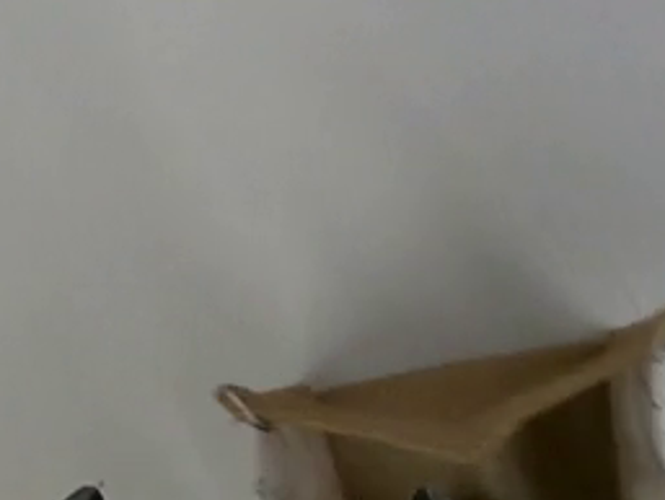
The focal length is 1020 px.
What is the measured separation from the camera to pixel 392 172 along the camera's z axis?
44.1 cm

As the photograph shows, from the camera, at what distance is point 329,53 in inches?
17.82

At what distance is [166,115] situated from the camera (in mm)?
460

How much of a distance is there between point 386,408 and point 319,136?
0.122 meters

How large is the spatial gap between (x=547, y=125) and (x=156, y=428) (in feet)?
0.694

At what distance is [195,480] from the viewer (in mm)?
437

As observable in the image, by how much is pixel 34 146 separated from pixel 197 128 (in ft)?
0.257

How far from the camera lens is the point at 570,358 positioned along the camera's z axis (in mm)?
411

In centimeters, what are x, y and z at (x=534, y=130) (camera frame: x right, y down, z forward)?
(8.3, -4.8, 43.4)

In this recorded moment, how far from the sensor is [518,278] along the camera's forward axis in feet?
1.400

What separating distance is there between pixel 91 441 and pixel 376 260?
0.151 metres

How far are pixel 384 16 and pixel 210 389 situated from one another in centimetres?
17.8

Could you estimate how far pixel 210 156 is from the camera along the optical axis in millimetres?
454

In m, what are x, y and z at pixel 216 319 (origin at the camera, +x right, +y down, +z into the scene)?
(-0.051, 0.031, 0.444)

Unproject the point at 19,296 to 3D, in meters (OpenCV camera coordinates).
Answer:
(-0.144, 0.021, 0.460)

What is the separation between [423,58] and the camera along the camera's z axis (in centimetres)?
44.6

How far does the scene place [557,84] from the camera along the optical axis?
0.436 metres
